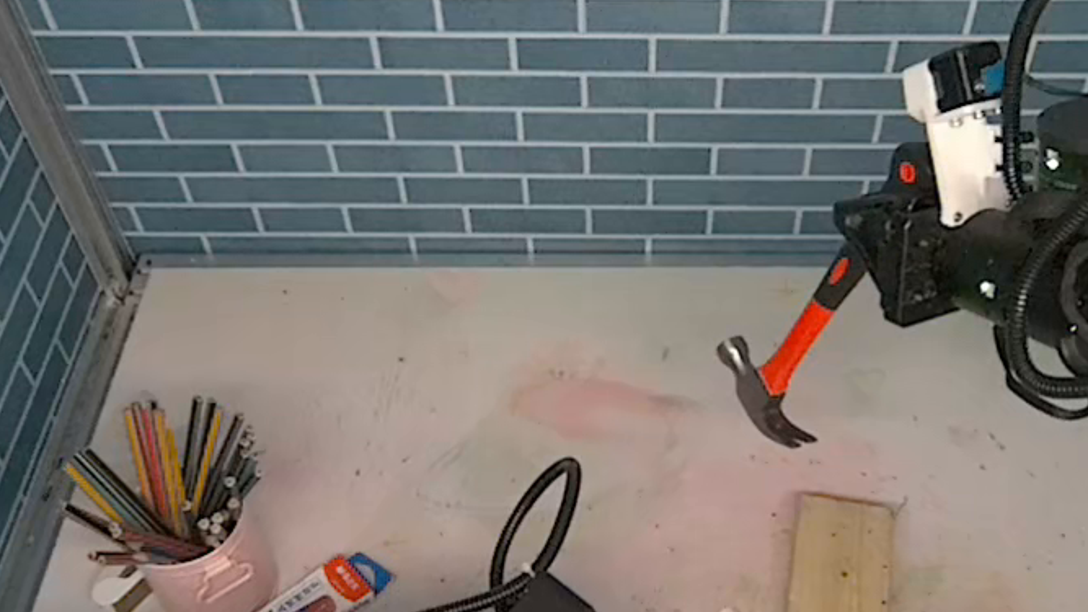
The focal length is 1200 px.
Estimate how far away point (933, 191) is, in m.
0.645
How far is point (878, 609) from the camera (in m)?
0.944
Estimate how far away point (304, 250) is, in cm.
127.4
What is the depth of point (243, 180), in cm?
119.2
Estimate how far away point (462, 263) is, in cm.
126.2
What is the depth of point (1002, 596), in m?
0.994
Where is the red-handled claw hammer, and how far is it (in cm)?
(759, 387), 86.3 cm
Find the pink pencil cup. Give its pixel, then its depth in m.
(214, 593), 0.903 m
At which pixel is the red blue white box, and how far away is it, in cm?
(341, 586), 98.4 cm
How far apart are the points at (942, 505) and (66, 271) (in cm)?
87.1
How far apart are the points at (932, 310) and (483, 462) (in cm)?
52.8
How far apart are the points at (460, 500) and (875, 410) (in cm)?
39.2
